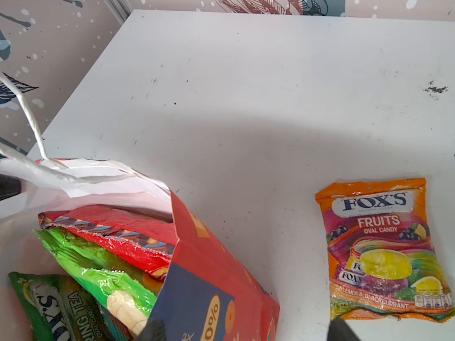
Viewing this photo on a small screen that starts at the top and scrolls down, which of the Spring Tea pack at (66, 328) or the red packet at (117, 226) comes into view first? the red packet
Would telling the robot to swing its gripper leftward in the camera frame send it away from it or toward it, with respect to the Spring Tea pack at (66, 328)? toward it
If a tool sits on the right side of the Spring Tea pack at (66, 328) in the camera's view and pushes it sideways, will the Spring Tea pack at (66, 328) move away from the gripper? yes
